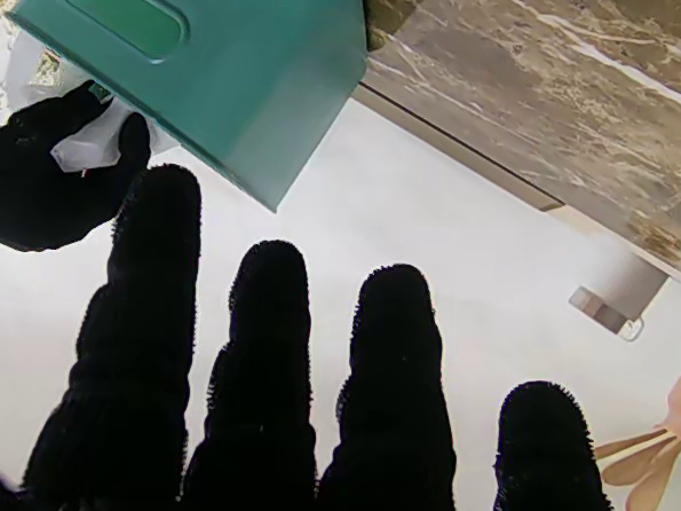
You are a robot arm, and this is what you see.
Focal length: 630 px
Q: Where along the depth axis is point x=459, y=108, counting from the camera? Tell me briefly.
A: Point x=459, y=108 has a depth from the camera of 19.1 inches.
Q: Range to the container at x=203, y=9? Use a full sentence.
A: In this image, the depth of the container at x=203, y=9 is roughly 12.0 inches.
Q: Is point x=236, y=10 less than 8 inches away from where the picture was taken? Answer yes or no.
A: No
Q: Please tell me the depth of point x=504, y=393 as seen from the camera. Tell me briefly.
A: The depth of point x=504, y=393 is 24.3 inches.
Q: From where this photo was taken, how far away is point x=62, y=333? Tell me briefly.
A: The scene depth at point x=62, y=333 is 27.1 inches.
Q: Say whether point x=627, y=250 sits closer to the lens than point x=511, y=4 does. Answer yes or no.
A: No
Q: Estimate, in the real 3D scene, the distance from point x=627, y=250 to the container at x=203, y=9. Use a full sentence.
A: Point x=627, y=250 and the container at x=203, y=9 sit about 18.4 inches from each other.
